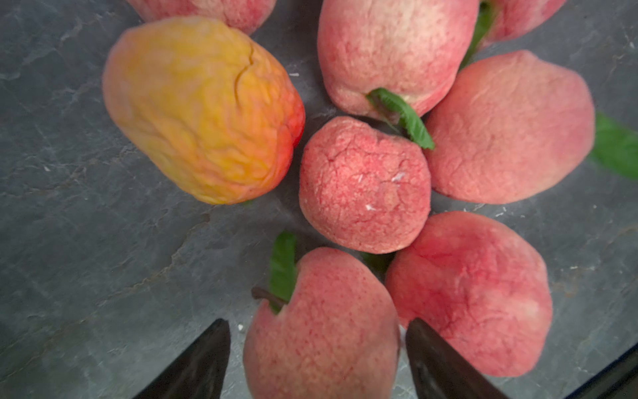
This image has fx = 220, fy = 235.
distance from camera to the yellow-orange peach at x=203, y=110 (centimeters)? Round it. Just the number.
7
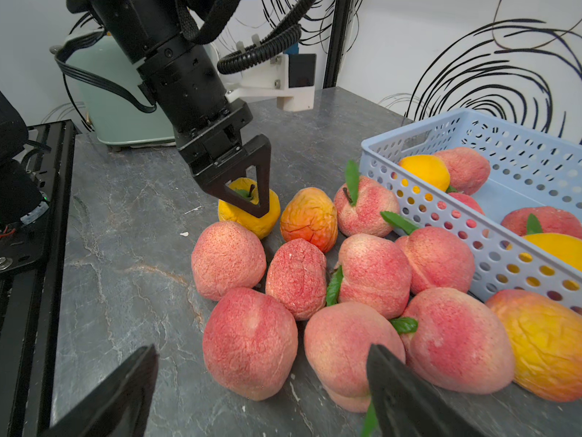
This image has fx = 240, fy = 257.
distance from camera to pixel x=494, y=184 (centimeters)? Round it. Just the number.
44
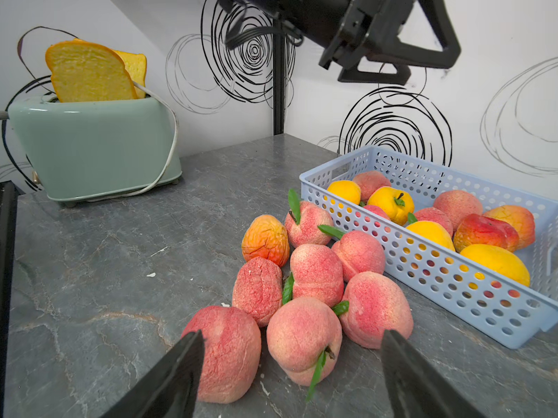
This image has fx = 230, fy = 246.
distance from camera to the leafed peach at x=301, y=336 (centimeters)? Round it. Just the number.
19
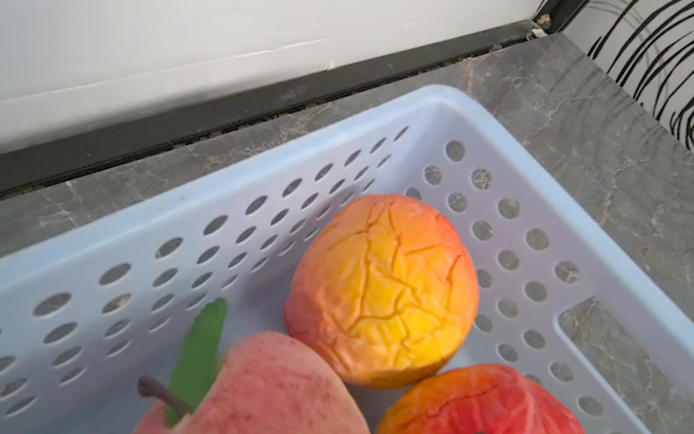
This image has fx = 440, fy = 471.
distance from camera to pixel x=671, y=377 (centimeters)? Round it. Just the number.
17
